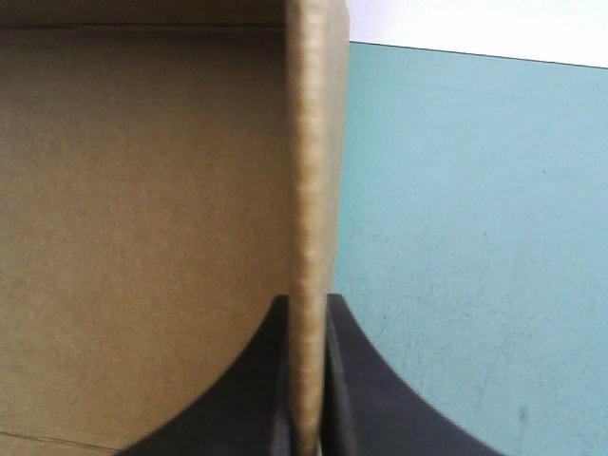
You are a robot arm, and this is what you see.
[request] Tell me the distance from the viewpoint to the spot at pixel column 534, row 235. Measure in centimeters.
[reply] 41.5 cm.
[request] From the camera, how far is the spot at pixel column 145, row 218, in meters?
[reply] About 0.190 m.
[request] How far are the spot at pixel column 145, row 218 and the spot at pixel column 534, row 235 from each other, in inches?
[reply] Somewhere around 13.7 in.
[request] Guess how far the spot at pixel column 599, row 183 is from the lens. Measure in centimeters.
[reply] About 43.1 cm.
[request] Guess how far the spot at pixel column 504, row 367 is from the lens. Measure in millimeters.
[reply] It's about 367 mm away.
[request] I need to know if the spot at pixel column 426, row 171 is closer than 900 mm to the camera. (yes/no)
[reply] yes
